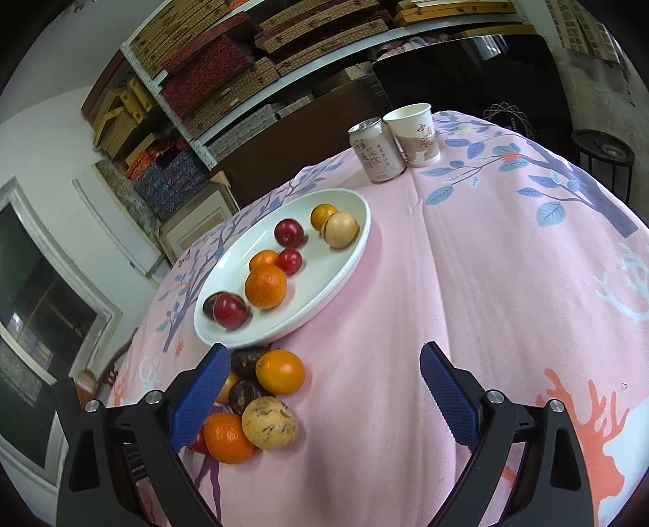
Query: What's the depth to the spot at (467, 423)? Answer in millimetres.
Result: 62 millimeters
Query: Estimate the true distance between the spot at (467, 423) and the spot at (322, 489). Answer in millimetres.
Result: 119 millimeters
Query: which is nearer, the spot at (158, 300) or the spot at (162, 106)
Result: The spot at (158, 300)
Query: How far off is the spot at (368, 67) from whoever took this picture? Answer in millimetres.
Result: 857 millimeters
Query: What's the 3D distance the spot at (162, 106) to the spot at (501, 118)? Answer in millimetres.
Result: 1630 millimeters
Query: Say which is nearer to the lens: the spot at (322, 489) or the spot at (201, 211).
Result: The spot at (322, 489)
